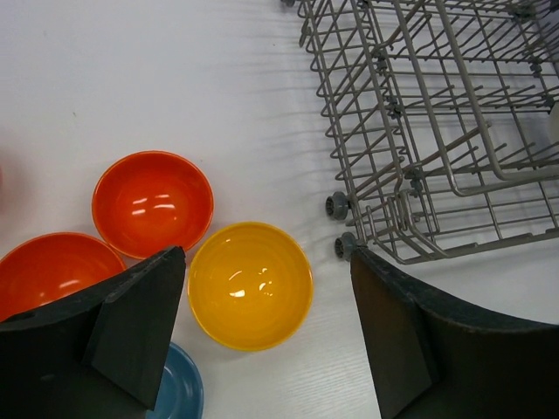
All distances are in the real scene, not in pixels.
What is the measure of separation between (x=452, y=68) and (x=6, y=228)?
24.19 inches

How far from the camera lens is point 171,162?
346 mm

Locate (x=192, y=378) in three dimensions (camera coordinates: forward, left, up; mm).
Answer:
(311, 82, -151)

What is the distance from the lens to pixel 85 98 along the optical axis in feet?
1.283

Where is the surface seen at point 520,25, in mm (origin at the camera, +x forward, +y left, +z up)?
(585, -411, 326)

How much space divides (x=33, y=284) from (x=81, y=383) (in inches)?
11.31

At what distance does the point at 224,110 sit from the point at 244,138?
4.5cm

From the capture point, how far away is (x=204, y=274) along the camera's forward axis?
337 millimetres

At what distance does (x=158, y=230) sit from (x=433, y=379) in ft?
1.052

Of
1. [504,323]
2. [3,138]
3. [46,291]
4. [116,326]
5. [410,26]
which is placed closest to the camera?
[504,323]

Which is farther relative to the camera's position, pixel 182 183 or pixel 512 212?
pixel 512 212

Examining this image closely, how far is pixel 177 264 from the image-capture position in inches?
5.46

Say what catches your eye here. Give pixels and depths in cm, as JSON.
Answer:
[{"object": "red-orange bowl", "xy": [153, 202], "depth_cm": 35.2}, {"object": "orange-yellow bowl", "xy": [251, 285], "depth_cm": 35.7}]

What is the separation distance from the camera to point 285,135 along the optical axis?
1.457 ft

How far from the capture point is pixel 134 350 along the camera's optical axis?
0.320 feet

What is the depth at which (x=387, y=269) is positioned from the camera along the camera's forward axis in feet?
0.364

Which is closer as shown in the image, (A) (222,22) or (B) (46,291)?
(B) (46,291)

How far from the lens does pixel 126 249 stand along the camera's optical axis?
0.315 metres
